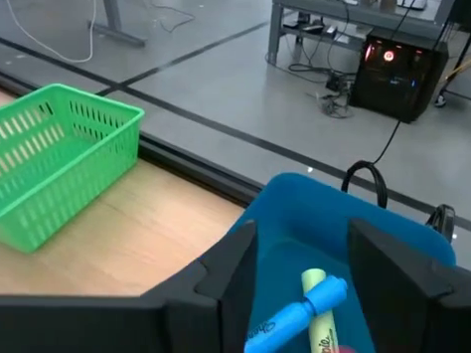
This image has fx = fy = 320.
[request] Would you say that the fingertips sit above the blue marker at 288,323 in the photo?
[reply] Yes.
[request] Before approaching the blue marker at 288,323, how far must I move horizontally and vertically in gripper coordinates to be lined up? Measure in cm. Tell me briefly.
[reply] You'd move 0.1cm to the right and 9.2cm down.
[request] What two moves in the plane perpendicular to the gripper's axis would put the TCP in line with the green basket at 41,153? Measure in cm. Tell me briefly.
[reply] Move 23.6cm to the left and 3.5cm down.
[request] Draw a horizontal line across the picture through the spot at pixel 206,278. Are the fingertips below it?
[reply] No.
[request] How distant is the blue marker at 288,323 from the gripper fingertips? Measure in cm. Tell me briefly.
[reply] About 10.4cm from the blue marker at 288,323.
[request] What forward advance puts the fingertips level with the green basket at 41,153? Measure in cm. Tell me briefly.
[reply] Looks like 20.5cm.
